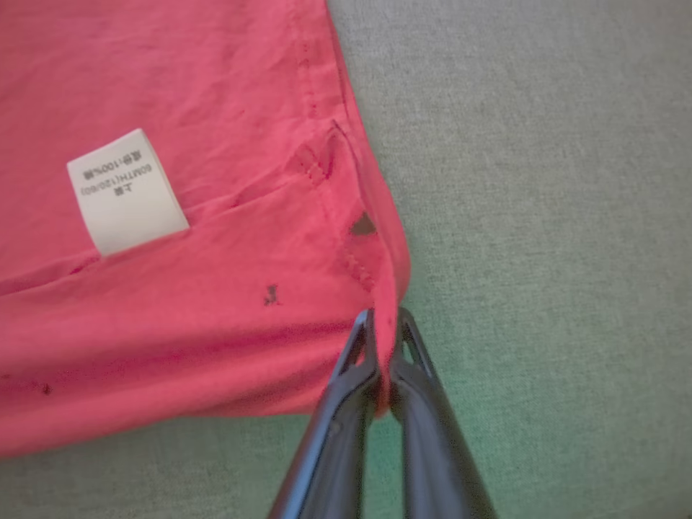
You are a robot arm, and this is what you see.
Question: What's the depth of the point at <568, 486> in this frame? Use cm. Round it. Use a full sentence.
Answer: Looking through the camera, the point at <568, 486> is about 10 cm away.

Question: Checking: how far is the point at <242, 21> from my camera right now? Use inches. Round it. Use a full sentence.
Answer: The distance between the lens and the point at <242, 21> is 6 in.

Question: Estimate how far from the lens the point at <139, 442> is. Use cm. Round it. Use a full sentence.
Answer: From the viewpoint of this photo, the point at <139, 442> is 12 cm away.

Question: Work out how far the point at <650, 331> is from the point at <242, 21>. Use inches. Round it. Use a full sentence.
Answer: Measured point to point, the point at <650, 331> and the point at <242, 21> are 8 in apart.

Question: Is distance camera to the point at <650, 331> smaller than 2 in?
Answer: No

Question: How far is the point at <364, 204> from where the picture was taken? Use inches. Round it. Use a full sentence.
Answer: The camera sees the point at <364, 204> at a depth of 5 in.

